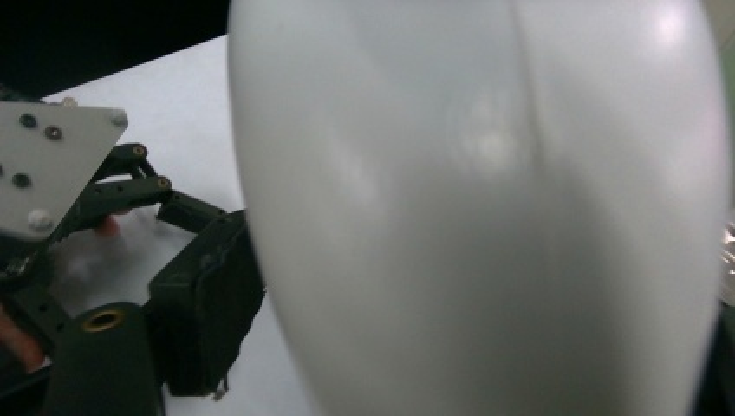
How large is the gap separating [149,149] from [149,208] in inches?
2.22

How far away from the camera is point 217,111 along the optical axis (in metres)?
0.311

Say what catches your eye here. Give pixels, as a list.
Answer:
- bottle (484, 208)

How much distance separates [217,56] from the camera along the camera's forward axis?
0.355 meters

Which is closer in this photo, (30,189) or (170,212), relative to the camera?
(30,189)

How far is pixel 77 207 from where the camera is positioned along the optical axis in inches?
6.73

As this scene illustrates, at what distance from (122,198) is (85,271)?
7.0 cm

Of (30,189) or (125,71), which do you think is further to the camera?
(125,71)

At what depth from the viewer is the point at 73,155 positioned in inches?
5.20

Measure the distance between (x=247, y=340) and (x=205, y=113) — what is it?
193 millimetres

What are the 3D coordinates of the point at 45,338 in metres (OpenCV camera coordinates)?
(-0.129, 0.053, 0.150)

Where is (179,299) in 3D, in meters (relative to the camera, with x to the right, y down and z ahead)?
(-0.032, 0.016, 0.063)

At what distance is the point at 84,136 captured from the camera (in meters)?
0.137

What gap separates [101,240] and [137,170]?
0.209ft

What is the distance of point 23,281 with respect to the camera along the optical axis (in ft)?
0.489

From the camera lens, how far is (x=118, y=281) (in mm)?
225

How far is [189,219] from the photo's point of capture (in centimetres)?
22.4

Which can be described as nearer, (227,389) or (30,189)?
(30,189)
